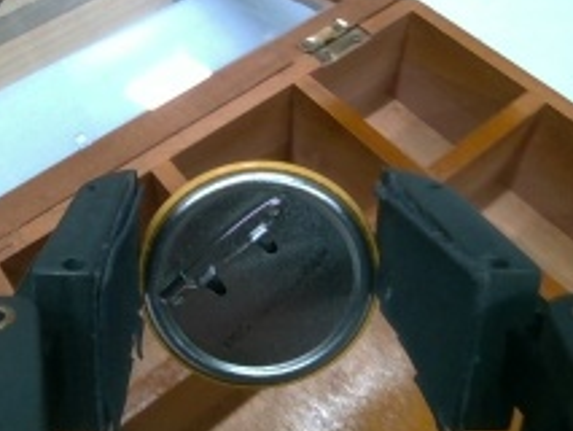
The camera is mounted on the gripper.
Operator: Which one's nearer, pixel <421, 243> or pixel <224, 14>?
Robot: pixel <421, 243>
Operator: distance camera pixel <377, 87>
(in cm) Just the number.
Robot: 26.4
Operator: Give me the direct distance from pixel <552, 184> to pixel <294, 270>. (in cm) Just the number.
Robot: 17.3
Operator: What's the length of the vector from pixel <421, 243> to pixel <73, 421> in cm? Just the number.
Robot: 5.3
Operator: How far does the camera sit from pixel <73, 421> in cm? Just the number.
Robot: 7.2
